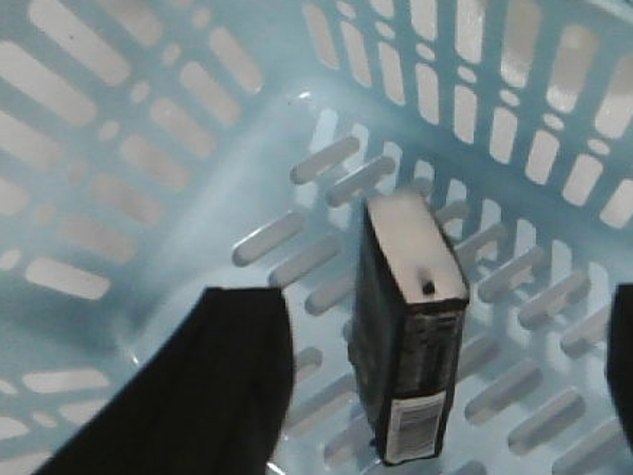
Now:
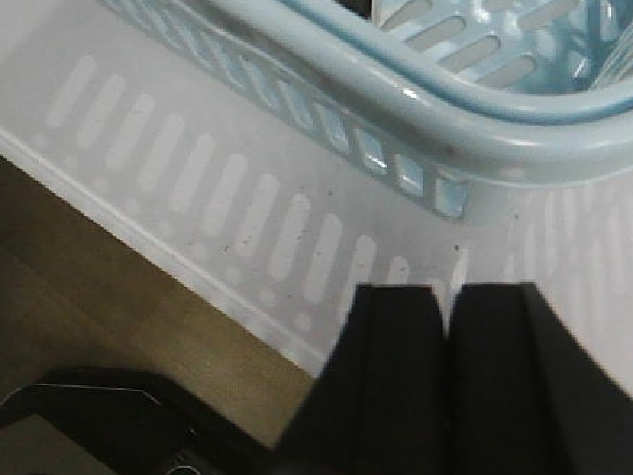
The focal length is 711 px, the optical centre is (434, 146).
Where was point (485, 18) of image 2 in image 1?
[564, 365]
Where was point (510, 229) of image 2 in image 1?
out of view
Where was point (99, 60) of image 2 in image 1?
hidden
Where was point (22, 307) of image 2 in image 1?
hidden
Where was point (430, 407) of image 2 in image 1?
on the gripper
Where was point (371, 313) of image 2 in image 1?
on the gripper
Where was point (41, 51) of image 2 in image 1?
hidden
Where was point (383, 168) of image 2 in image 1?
out of view
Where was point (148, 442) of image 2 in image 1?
out of view
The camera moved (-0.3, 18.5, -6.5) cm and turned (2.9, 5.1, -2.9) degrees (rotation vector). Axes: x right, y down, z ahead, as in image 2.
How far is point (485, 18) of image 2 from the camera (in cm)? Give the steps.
Match in image 1: (564, 365)
Lens distortion: small
Corrected for the turn = (564, 365) rotated by (-2.9, -5.1, 2.9) degrees = (489, 407)
Shift in y = 407 - 18 = 389 px
Pixels from centre = 407 - 146 = 261 px
Depth = (focal length × move down - pixels from centre × move ahead) / shift = (711 × 18.5 - 261 × (-6.5)) / 389 = (13153.5 - (-1696.5)) / 389 = 14850 / 389 = 38.2 cm
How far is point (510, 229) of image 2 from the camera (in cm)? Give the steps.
Match in image 1: out of view, so can't triangulate
Depth by eye ≈ 34.9 cm
